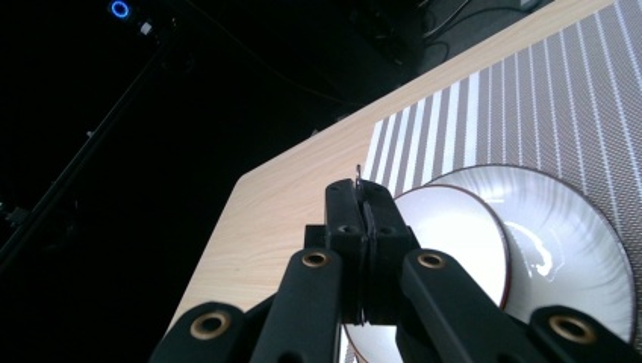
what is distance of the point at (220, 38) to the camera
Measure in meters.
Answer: Approximately 1.452 m
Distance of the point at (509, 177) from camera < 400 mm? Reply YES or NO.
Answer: YES
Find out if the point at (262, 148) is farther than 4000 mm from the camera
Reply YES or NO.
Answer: NO
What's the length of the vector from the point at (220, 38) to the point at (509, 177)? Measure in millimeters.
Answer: Approximately 1492 mm
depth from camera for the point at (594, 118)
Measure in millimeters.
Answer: Approximately 233 mm
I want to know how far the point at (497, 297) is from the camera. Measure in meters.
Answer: Approximately 0.149 m
